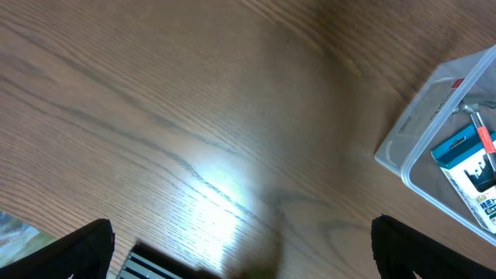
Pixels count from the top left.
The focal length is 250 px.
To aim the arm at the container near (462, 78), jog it twenty-three centimetres to the right and one centimetre up.
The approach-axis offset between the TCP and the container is twenty centimetres.
